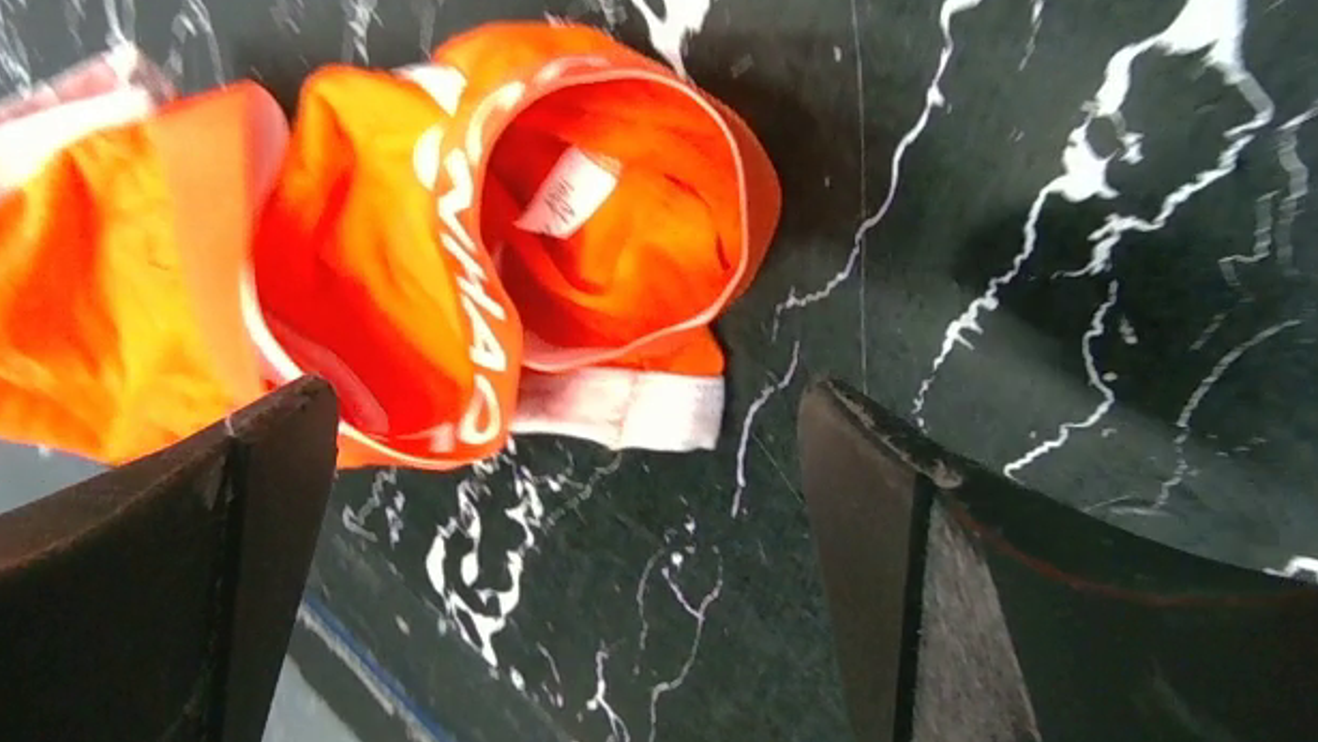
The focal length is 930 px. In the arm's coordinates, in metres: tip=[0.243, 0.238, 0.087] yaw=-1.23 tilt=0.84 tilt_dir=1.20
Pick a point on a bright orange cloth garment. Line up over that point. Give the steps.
Bright orange cloth garment: at (52, 277)
Spot straight below the gripper: (787, 275)
Offset right in the picture ≈ -0.175 m
Offset up in the picture ≈ -0.018 m
Picture right, in the arm's axes = (cos(yaw), sin(yaw)) = (cos(-1.23), sin(-1.23)) = (0.334, -0.942)
Picture up, in the arm's axes = (-sin(yaw), cos(yaw)) = (0.942, 0.334)
Move = offset right · picture right + offset up · picture up = -0.175 · (0.334, -0.942) + (-0.018) · (0.942, 0.334) = (-0.075, 0.159) m
Goal = tip + move = (0.243, 0.238) + (-0.075, 0.159) = (0.168, 0.397) m
Length of the move = √((-0.075)² + 0.159²) = 0.176 m
Already lined up (within 0.02 m)? 0.176 ≥ 0.02, so no
